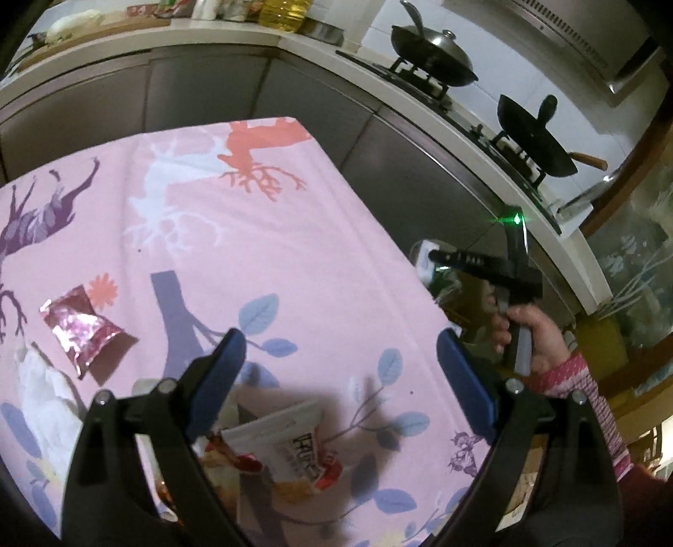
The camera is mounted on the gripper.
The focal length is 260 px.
farther target (the spot at pixel (399, 431), the spot at pixel (269, 86)):
The spot at pixel (269, 86).
the spot at pixel (552, 208) to the spot at pixel (327, 178) depth separation:
0.267 m.
depth of the spot at pixel (448, 208):
0.550 m.
the spot at pixel (234, 434) compared to the spot at pixel (463, 303), nearer:
The spot at pixel (234, 434).
the spot at pixel (234, 434) / the spot at pixel (327, 178) distance:
0.314 m.
d(the spot at pixel (552, 208), the spot at pixel (399, 431)):
0.816 m.
